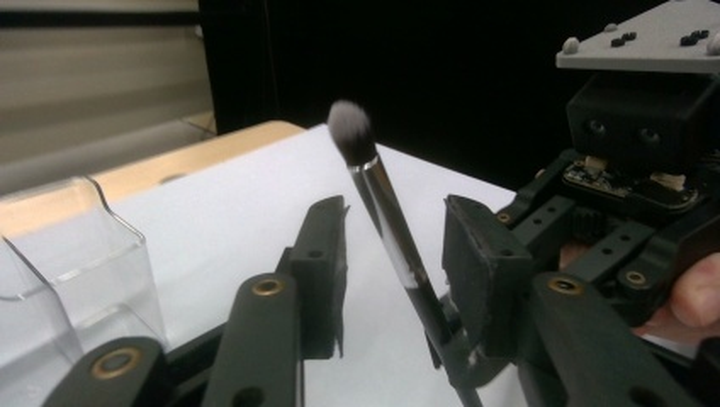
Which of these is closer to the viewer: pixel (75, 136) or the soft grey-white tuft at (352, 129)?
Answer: The soft grey-white tuft at (352, 129).
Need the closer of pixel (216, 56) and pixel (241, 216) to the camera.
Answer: Pixel (241, 216).
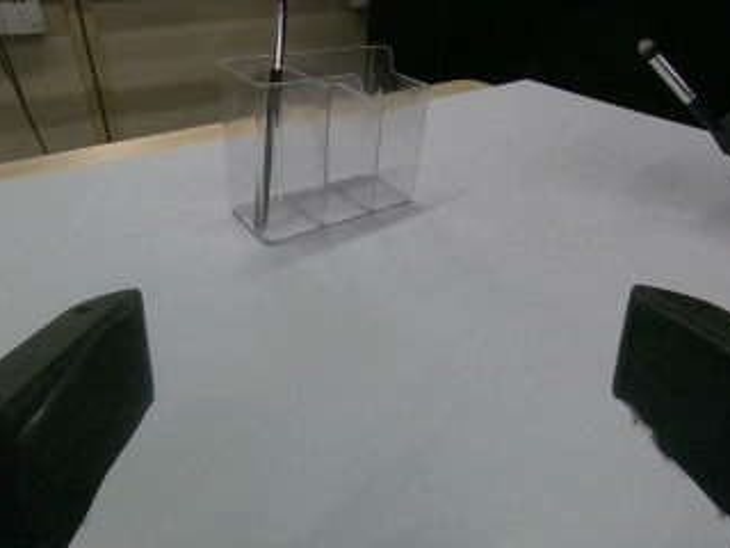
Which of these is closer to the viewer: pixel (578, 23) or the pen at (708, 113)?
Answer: The pen at (708, 113).
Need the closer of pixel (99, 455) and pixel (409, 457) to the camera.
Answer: Pixel (99, 455).
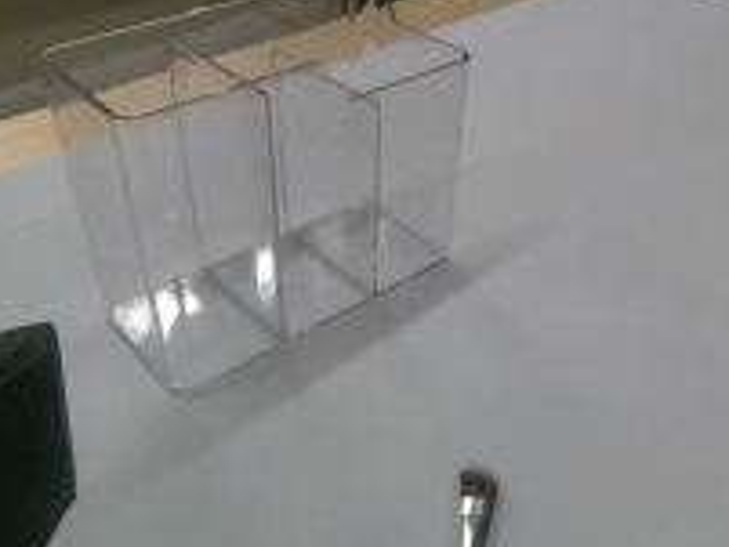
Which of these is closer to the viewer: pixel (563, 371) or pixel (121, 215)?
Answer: Pixel (121, 215).
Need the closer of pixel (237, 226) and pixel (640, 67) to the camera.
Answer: Pixel (237, 226).
